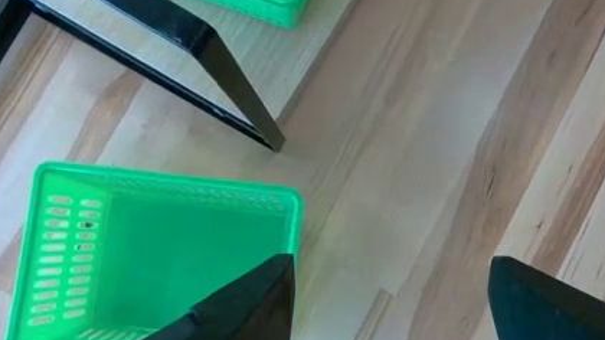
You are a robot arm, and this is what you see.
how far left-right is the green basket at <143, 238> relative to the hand left: 155 millimeters
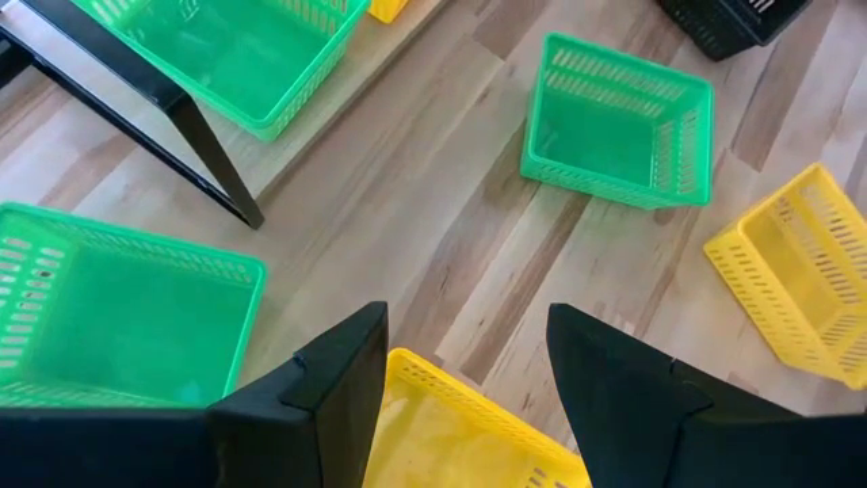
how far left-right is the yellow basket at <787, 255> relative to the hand right: 320 millimeters
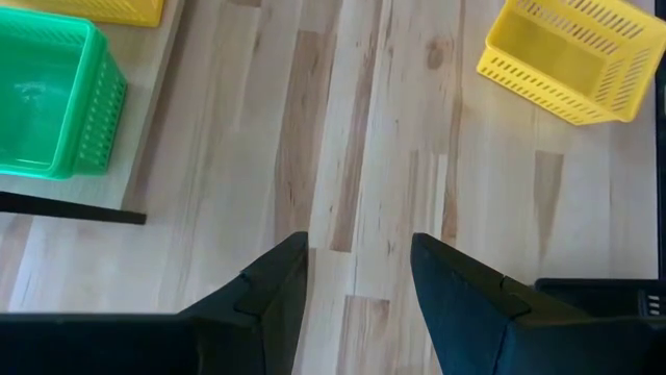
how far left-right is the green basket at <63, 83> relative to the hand left: 252 millimeters
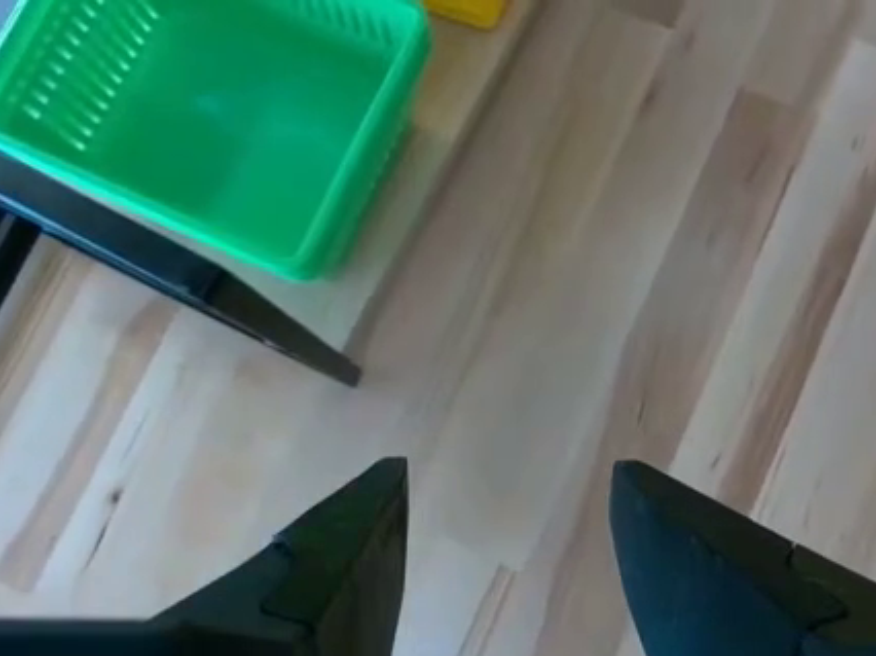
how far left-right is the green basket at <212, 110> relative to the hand left: 131 millimeters
